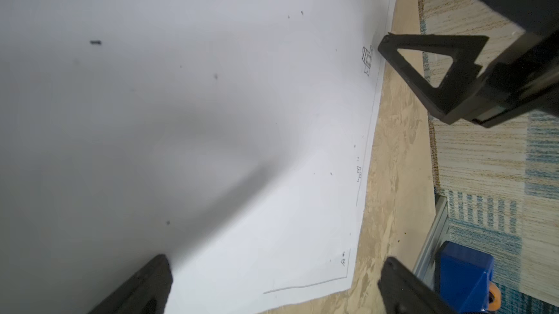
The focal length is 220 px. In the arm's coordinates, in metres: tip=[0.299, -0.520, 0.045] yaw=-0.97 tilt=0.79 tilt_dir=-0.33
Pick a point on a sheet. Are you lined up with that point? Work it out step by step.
Sheet: pixel (180, 109)
Where the gripper would land if lowered vertically: (238, 243)
Offset right in the picture ≈ -0.031 m
Offset up in the picture ≈ 0.066 m
Picture right, in the arm's axes = (cos(yaw), sin(yaw)) = (cos(-0.97), sin(-0.97)) = (0.565, -0.825)
Picture up, in the arm's axes = (-sin(yaw), cos(yaw)) = (0.825, 0.565)
Move = offset right × picture right + offset up × picture up = -0.031 × (0.565, -0.825) + 0.066 × (0.825, 0.565) = (0.037, 0.063) m
Target = tip + move = (0.299, -0.520) + (0.037, 0.063) = (0.336, -0.457) m
Distance to move = √(0.037² + 0.063²) = 0.073 m
Lined up (within 0.02 m)? 0.073 ≥ 0.02, so no
